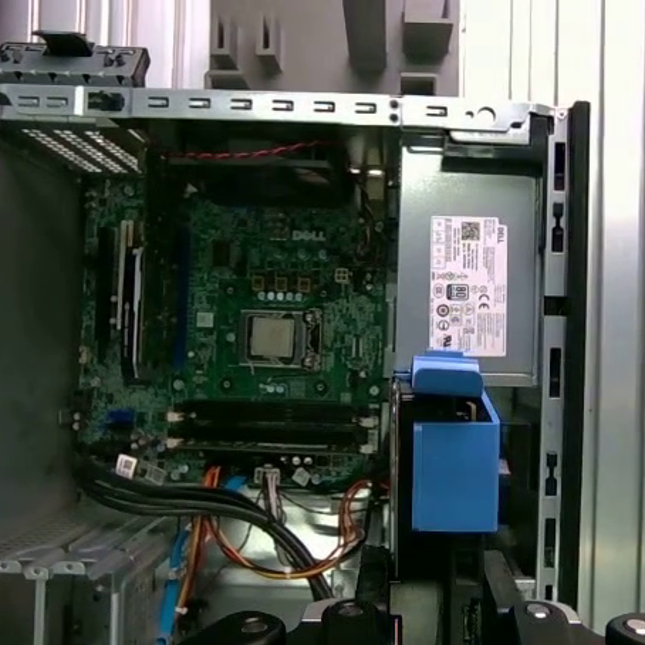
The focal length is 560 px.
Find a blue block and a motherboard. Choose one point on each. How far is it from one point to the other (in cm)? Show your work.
Blue block: at (455, 455), depth: about 12.8 cm
Motherboard: at (232, 347), depth: about 44.7 cm
Gap in the image plane: about 14.9 cm
Depth gap = 44.7 - 12.8 = 31.9 cm
Total distance = sqrt(gap in the image plane^2 + depth gap^2) = sqrt(14.9^2 + 31.9^2) = 35.2 cm
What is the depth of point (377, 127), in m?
0.301
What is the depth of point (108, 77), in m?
0.332
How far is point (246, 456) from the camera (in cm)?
43.2
